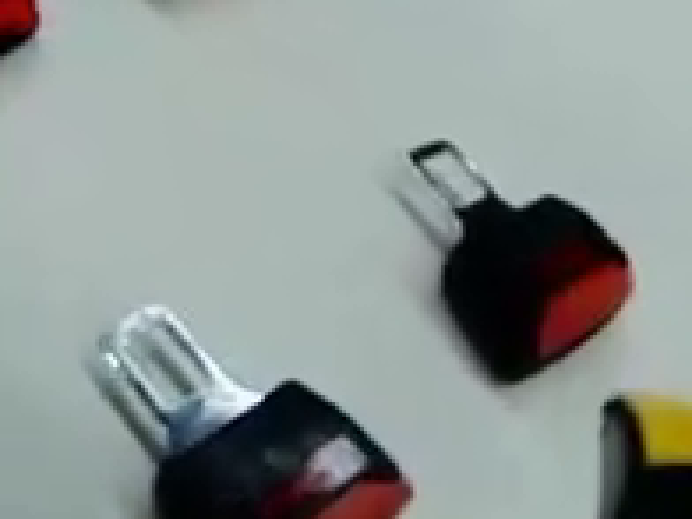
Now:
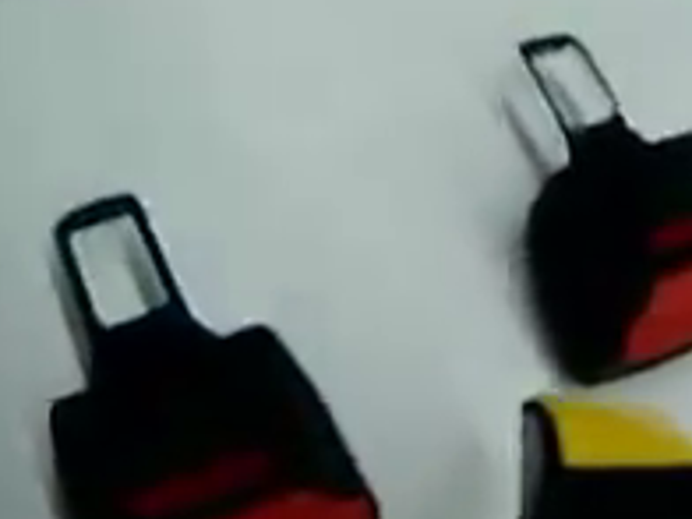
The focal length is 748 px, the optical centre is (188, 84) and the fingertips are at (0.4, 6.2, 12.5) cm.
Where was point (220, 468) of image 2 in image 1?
[297, 484]
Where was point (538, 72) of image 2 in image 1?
[426, 171]
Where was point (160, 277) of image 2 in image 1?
[198, 365]
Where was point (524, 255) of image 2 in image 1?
[444, 302]
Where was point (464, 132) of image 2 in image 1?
[371, 218]
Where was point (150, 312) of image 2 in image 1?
[200, 392]
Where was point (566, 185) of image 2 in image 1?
[466, 249]
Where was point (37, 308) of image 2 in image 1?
[92, 412]
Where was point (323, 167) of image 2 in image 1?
[281, 264]
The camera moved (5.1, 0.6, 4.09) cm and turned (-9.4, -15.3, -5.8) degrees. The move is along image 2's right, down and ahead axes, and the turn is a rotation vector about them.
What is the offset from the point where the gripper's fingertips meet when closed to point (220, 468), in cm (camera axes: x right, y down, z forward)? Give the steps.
Same point in image 1: (297, 484)
Lens distortion: significant, but it mostly cancels in the depth
With the camera's turn undone = (297, 484) rotated by (9.4, 15.3, 5.8) degrees = (462, 377)
Disparity in x = 462 − 220 = 242 px
Pixels from centre = 462 − 188 = 274 px
Depth = (focal length × move right − pixels from centre × move ahead) ÷ disparity = (748 × 5.1 − 274 × 4.09) ÷ 242 = (3814.8 − 1120.66) ÷ 242 = 2694.14 ÷ 242 = 11.1 cm
Right of the camera ≈ 0.5 cm
Down from the camera ≈ 6.3 cm
From the fingertips = (right, down, depth) − fingertips = (0.5, 6.3, 11.1) − (0.4, 6.2, 12.5) = (0.1, 0.1, -1.4) cm
Would the fingertips close on that exact spot? yes
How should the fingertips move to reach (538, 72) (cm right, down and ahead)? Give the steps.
Same point in image 1: (426, 171)
Lens distortion: too large to triangulate
Depth ≈ 17.0 cm
Right of the camera ≈ 8.6 cm
Down from the camera ≈ -0.3 cm
From the fingertips = (right, down, depth) − fingertips = (8.6, -0.3, 17.0) − (0.4, 6.2, 12.5) = (8.2, -6.5, 4.5) cm
Would the fingertips close on that exact spot? no
